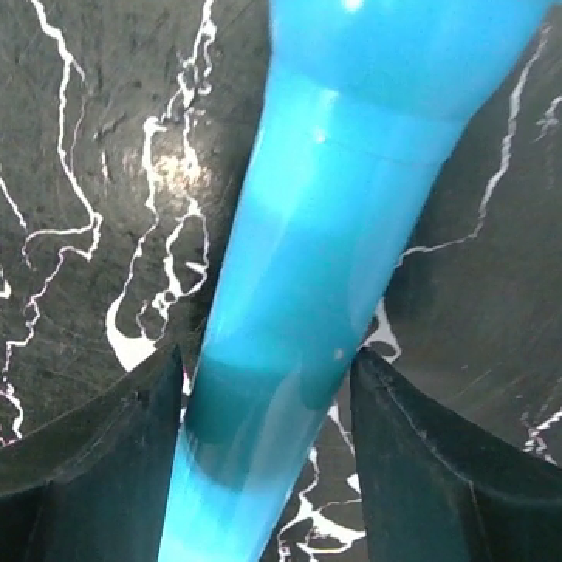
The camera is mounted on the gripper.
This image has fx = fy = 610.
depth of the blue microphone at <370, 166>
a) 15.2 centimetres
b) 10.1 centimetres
b
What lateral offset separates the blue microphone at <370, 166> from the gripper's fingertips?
Right: 1.8 centimetres.
